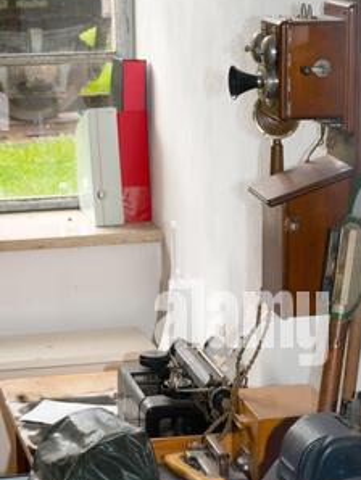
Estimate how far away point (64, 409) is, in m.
3.385
